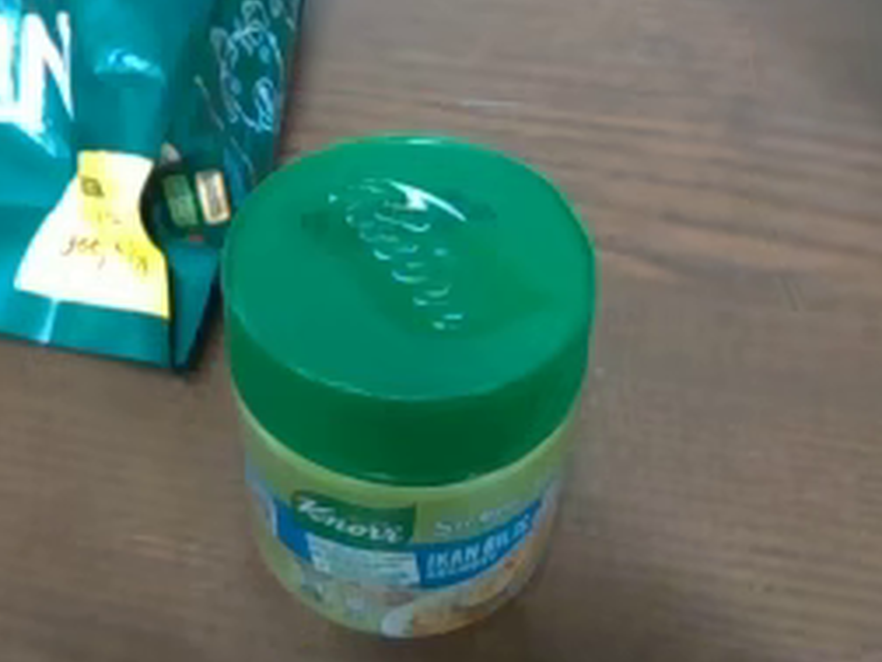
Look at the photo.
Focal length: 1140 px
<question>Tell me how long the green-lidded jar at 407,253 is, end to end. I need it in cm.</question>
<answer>9.9</answer>
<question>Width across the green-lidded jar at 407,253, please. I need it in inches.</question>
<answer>2.3</answer>
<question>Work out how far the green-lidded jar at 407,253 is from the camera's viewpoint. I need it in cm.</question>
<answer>19.9</answer>
